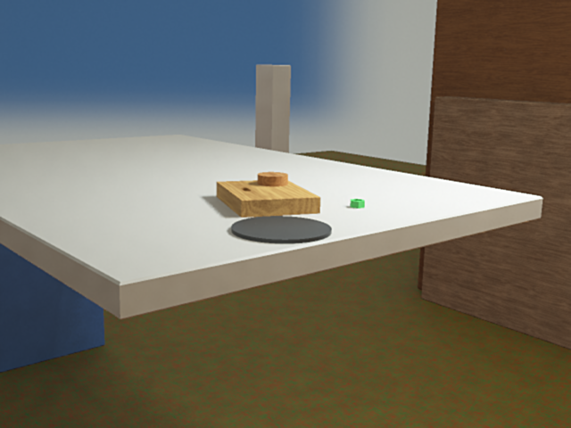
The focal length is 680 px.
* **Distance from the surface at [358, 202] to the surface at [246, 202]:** 5.4 inches
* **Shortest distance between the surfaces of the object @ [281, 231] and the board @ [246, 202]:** 0.6 inches
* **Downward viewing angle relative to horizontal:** 12 deg
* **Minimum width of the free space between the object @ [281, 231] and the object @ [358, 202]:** 3.7 inches
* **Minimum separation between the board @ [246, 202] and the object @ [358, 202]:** 1.8 inches
